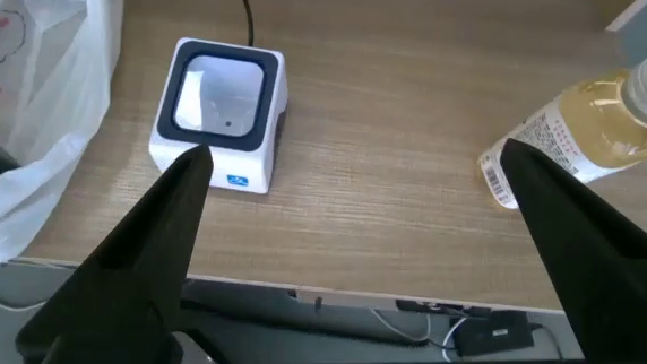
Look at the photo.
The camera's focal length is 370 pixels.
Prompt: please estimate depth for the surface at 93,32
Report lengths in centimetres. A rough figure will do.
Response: 36 centimetres.

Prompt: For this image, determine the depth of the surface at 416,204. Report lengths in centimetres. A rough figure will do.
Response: 35 centimetres.

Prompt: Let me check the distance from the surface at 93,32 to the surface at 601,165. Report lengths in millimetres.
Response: 445 millimetres.

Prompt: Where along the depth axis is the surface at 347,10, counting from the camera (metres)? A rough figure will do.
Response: 0.44 metres.

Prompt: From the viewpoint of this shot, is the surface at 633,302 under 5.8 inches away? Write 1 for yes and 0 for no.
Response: 1

